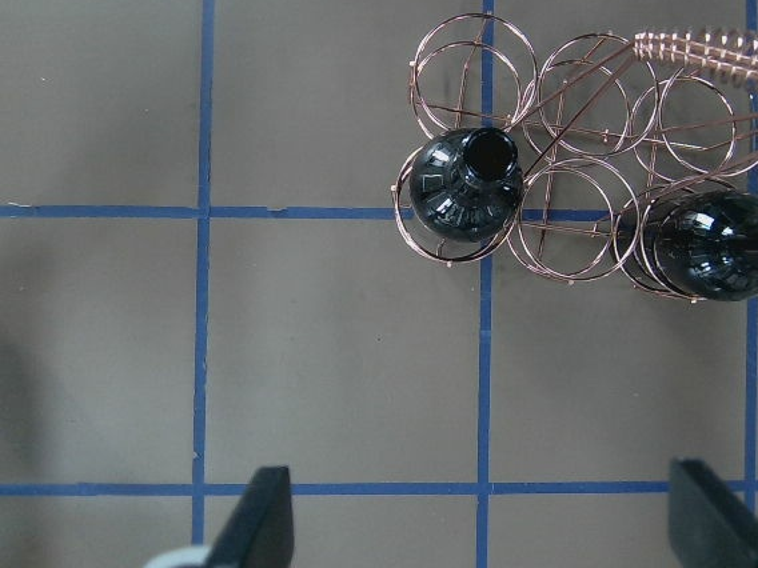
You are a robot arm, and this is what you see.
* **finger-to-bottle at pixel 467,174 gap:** 15.6 cm.
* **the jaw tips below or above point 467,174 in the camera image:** Below.
